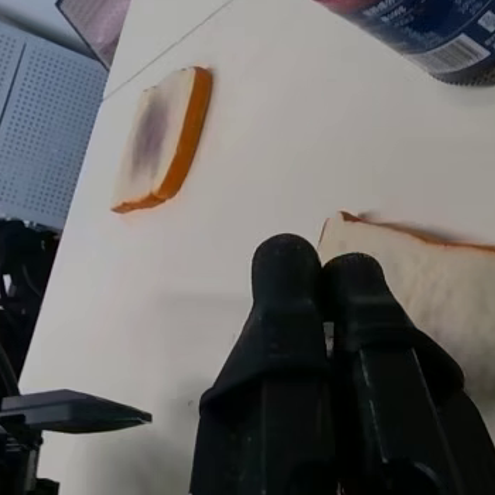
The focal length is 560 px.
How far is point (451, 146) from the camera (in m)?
0.181
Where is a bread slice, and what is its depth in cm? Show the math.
Position in the image: (164, 135)
Opposite edges: (142, 208), (185, 68)
Size in the image = √((185 − 142)² + (208 − 68)²) = 146 px
True size ≈ 10.8 cm
Depth = focal length × true size ÷ size in the image = 560 × 10.8 ÷ 146 = 41.4 cm
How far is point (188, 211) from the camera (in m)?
0.360
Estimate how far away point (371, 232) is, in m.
0.193
